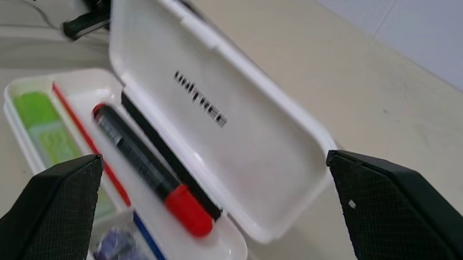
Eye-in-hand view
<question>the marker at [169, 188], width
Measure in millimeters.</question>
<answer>about 17 mm</answer>
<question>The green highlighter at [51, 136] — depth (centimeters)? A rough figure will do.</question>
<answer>about 26 cm</answer>
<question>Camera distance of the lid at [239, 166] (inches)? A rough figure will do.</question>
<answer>about 9 in</answer>
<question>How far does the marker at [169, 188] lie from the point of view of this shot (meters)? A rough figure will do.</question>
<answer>about 0.24 m</answer>
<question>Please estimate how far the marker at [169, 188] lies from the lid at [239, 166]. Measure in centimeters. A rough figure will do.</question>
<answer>about 5 cm</answer>
